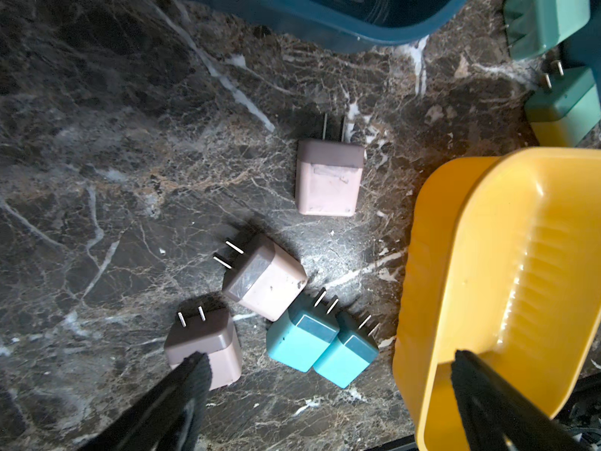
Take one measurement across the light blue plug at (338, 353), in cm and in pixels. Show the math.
True span ≈ 4.7 cm
Edges: (320, 374), (362, 329)
Span in pixels = √((362 − 320)² + (374 − 329)²) = 62 px
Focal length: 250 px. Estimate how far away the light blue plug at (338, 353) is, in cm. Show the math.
Distance = focal length × true span / span in pixels = 250 × 4.7 / 62 = 19.0 cm
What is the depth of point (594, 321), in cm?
21.2
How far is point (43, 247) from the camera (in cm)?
15.3
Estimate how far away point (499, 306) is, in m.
0.27
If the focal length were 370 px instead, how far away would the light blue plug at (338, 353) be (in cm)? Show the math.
Distance = focal length × true span / span in pixels = 370 × 4.7 / 62 = 28.0 cm
